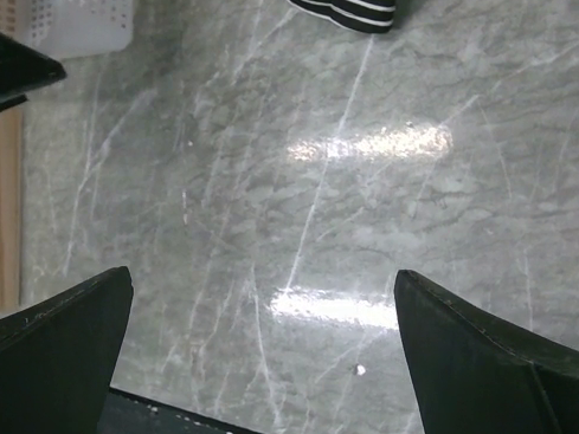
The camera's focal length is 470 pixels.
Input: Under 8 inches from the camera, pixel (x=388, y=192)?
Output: No.
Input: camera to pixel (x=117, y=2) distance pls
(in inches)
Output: 16.6
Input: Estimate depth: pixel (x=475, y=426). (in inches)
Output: 3.5
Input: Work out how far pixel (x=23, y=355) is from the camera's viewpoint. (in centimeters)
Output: 8.6
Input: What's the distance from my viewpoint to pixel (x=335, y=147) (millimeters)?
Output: 352
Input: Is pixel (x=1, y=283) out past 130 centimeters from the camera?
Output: No.
